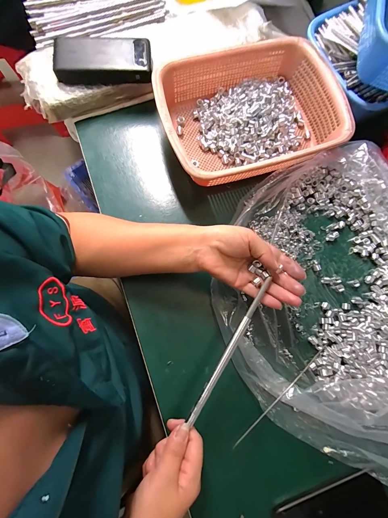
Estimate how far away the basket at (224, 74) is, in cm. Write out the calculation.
Endpoints: (164, 131), (340, 86)
Physical span ~ 30.1 cm
Span in pixels = sqrt((340 - 164)**2 + (131 - 86)**2) = 182 px
Focal length ~ 240 px
Depth = focal length * physical span / span in pixels = 240 * 30.1 / 182 = 39.7 cm
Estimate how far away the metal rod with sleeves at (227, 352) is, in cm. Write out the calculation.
Endpoints: (270, 277), (187, 427)
Physical span ~ 22.3 cm
Span in pixels = sqrt((270 - 187)**2 + (427 - 277)**2) = 171 px
Depth = focal length * physical span / span in pixels = 240 * 22.3 / 171 = 31.3 cm
